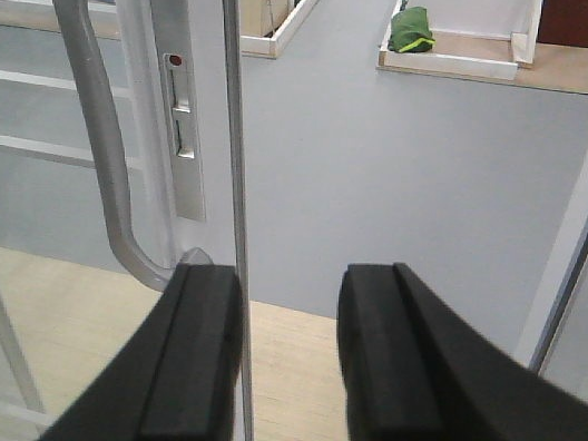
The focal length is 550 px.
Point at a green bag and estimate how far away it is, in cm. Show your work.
Position in the image: (411, 35)
Edge pixels: (391, 31), (429, 28)
Size in the image = √((429 - 391)² + (31 - 28)²) = 38 px
True size ≈ 17.4 cm
Distance from the camera = focal length · true size / size in the image = 550 · 17.4 / 38 = 251.8 cm
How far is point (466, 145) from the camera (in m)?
2.050
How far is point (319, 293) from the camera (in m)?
1.418
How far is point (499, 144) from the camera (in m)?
2.067
